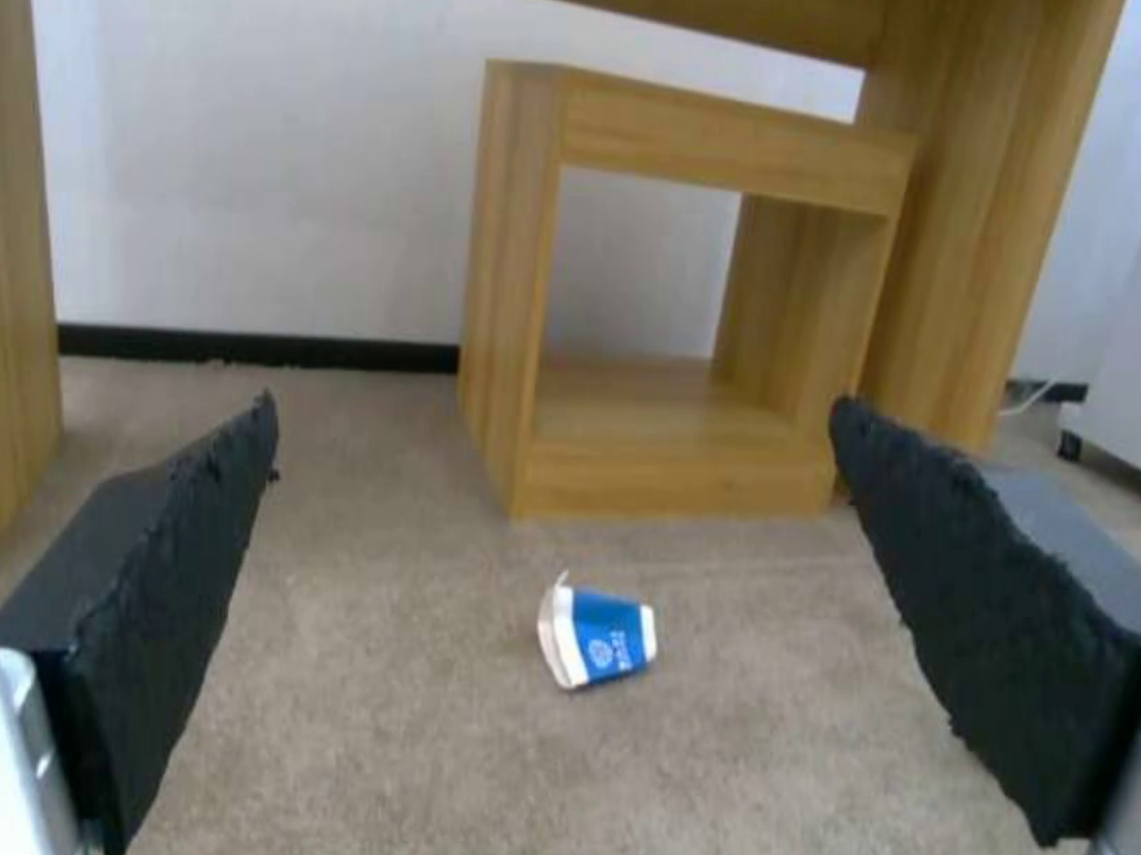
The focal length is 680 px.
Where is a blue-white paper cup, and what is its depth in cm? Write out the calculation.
Location: (597, 638)
Edge pixels: (540, 638), (651, 611)
Span in pixels = √((651 - 540)² + (638 - 611)²) = 114 px
Physical span ≈ 12.6 cm
Depth = focal length · physical span / span in pixels = 680 · 12.6 / 114 = 75.2 cm
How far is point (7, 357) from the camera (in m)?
0.772
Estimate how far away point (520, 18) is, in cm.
125.3
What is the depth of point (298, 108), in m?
1.195
